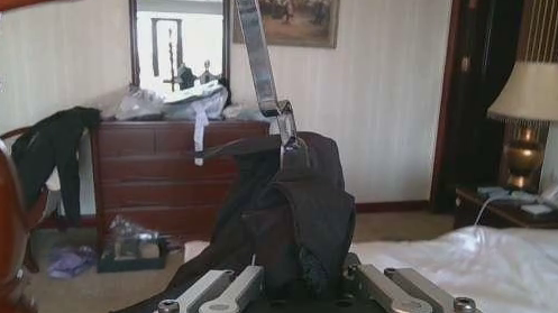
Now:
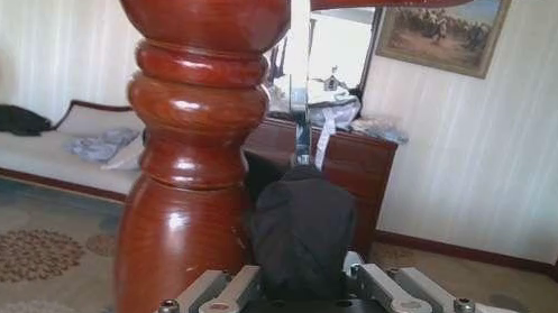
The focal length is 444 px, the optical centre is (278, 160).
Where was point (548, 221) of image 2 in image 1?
[416, 162]
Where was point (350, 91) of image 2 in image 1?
[219, 81]
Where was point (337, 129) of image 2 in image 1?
[210, 119]
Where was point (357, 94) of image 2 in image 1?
[224, 83]
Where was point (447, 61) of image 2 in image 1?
[300, 37]
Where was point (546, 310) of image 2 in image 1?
[427, 238]
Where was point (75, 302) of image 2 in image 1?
out of view
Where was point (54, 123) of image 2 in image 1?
out of view
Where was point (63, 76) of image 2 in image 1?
out of view
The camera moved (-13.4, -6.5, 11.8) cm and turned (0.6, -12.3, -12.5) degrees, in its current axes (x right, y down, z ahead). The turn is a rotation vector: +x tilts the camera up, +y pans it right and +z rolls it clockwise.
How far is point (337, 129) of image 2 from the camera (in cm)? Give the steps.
Same point in image 1: (210, 119)
Lens distortion: small
Without the rotation = (210, 119) rotated by (-0.6, 12.3, 12.5) degrees = (315, 121)
Parallax in x = 315 - 337 = -22 px
Pixels from centre = 315 - 278 = 37 px
Depth = (focal length × move right - pixels from centre × move ahead) / parallax = (444 × (-13.4) - 37 × 11.8) / (-22) = (-5949.6 - 436.6) / (-22) = -6386.2 / (-22) = 290.3 cm
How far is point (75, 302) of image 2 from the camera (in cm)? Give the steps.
Same point in image 1: out of view, so can't triangulate
Depth by eye ≈ 208.5 cm
